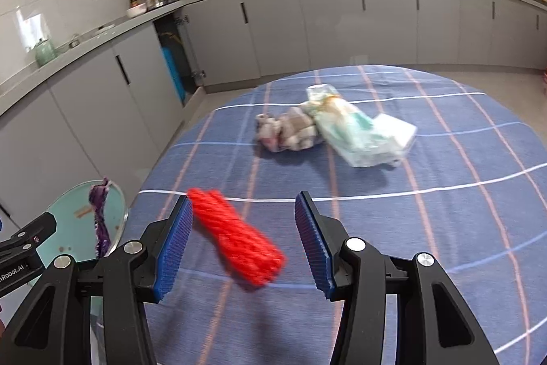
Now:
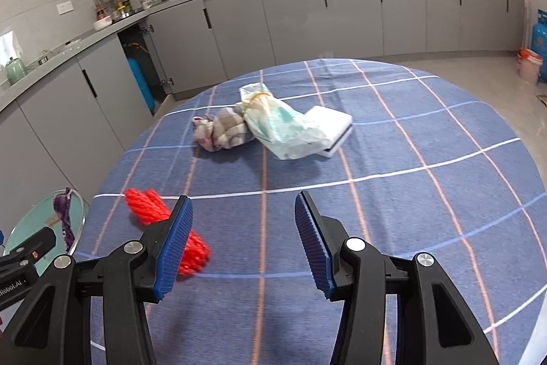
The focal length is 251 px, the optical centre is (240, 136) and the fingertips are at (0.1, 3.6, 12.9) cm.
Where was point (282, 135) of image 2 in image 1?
[363, 143]
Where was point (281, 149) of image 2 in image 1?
[354, 156]
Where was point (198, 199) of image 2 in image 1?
[263, 202]
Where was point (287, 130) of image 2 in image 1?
[367, 138]
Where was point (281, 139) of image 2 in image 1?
[362, 147]
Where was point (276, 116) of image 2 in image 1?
[354, 122]
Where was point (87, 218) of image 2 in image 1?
[132, 215]
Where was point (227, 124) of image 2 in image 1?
[296, 125]
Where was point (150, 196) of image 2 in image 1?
[215, 197]
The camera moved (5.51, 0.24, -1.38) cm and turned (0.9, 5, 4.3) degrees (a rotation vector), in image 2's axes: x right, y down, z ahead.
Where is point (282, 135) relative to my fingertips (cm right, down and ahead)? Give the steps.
Same point in image 1: (363, 143)
Lens distortion: too large to triangulate
Depth by eye ≈ 23.8 cm
Right of the camera = (x - centre x) × depth / focal length = (282 - 240) × 23.8 / 251 = 4.0 cm
Down from the camera = (y - centre y) × depth / focal length = (135 - 136) × 23.8 / 251 = -0.1 cm
Offset = (right, down, depth) - fingertips = (4.0, -0.1, 23.8) - (0.1, 3.6, 12.9) = (3.9, -3.7, 10.9) cm
Would the fingertips close on that exact spot? no
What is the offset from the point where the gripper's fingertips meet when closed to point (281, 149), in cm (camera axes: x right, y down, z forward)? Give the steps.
Same point in image 1: (354, 156)
Lens distortion: too large to triangulate
Depth by eye ≈ 23.9 cm
Right of the camera = (x - centre x) × depth / focal length = (281 - 240) × 23.9 / 251 = 3.9 cm
Down from the camera = (y - centre y) × depth / focal length = (149 - 136) × 23.9 / 251 = 1.2 cm
Offset = (right, down, depth) - fingertips = (3.9, 1.2, 23.9) - (0.1, 3.6, 12.9) = (3.8, -2.4, 11.0) cm
Would the fingertips close on that exact spot? no
